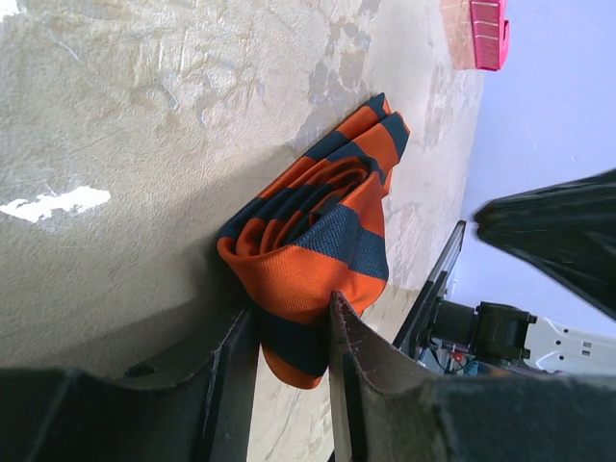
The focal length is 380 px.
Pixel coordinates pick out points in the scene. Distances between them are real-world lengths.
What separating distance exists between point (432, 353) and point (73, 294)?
0.570m

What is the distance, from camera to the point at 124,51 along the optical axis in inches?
3.41

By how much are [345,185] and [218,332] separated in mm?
84

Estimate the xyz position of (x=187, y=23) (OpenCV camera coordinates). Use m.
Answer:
(-0.034, -0.057, 0.100)

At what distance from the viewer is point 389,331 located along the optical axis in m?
0.409

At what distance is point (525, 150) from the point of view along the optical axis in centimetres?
69.6

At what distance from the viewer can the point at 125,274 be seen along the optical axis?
0.329ft

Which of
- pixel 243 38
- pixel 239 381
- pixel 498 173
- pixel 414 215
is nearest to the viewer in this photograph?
pixel 239 381

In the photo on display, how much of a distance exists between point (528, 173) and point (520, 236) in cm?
67.0

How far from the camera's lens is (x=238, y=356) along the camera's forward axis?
0.093 meters

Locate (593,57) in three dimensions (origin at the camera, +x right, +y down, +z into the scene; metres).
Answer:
(0.453, -0.287, 0.603)

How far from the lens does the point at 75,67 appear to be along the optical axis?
0.078 metres

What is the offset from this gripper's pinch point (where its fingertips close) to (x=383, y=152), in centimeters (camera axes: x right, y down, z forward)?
(4.8, -7.1, 6.8)

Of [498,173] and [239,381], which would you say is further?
[498,173]

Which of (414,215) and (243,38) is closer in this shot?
(243,38)

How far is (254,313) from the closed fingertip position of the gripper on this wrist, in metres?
0.030

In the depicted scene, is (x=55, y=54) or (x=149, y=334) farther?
(x=149, y=334)

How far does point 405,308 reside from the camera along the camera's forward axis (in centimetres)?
46.0

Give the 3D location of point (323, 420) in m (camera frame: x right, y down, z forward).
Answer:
(0.007, 0.137, 0.275)

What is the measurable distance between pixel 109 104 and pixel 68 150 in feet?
0.047

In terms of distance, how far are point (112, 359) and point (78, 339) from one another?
0.014 metres

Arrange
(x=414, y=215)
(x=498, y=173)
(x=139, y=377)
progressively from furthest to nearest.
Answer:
(x=498, y=173) > (x=414, y=215) > (x=139, y=377)

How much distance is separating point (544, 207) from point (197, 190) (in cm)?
12.1

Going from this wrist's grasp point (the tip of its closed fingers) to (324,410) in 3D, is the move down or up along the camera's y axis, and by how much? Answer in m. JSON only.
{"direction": "down", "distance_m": 0.104}

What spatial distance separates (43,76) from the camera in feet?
0.241

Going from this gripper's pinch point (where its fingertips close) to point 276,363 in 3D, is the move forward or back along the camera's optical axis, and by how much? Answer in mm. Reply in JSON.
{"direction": "back", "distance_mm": 20}

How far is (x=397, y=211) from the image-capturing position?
32.9 cm
